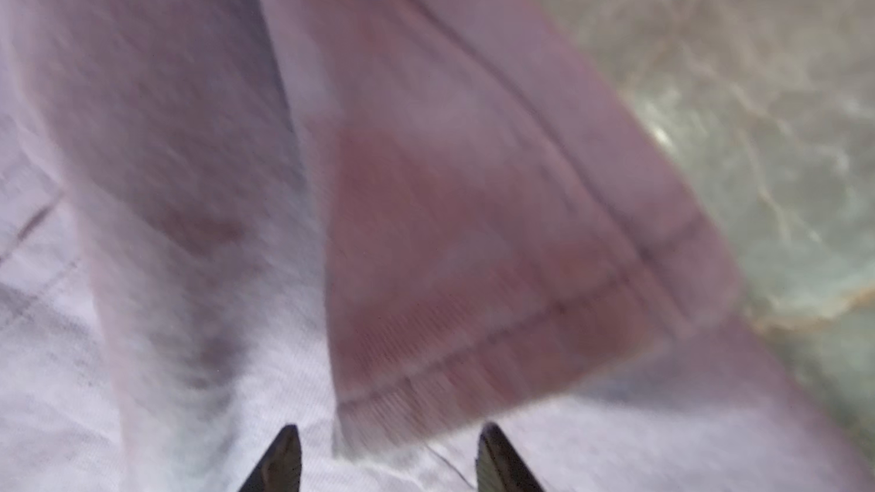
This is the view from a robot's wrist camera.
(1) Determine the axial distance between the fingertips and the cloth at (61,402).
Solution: Looks like 39 mm.
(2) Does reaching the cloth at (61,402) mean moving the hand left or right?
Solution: The answer is left.
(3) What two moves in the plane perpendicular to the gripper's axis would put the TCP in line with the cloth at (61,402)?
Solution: It's 114 mm left and 29 mm down in the gripper's frame.
